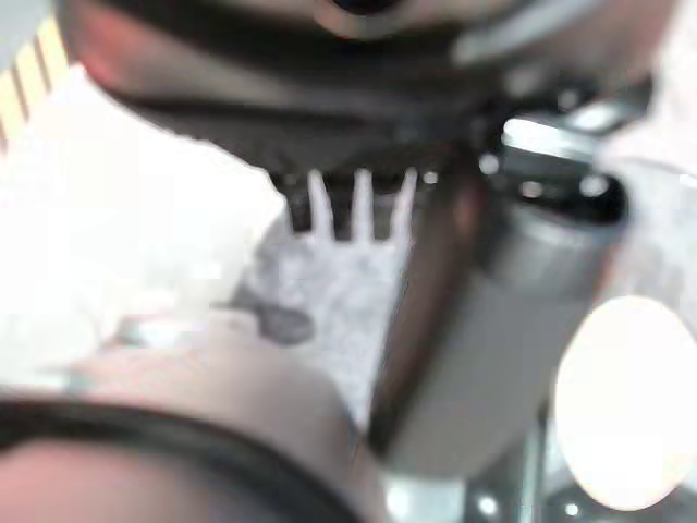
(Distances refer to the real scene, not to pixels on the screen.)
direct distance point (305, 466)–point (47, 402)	56 mm.
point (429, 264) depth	64 mm.
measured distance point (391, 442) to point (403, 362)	33 mm.
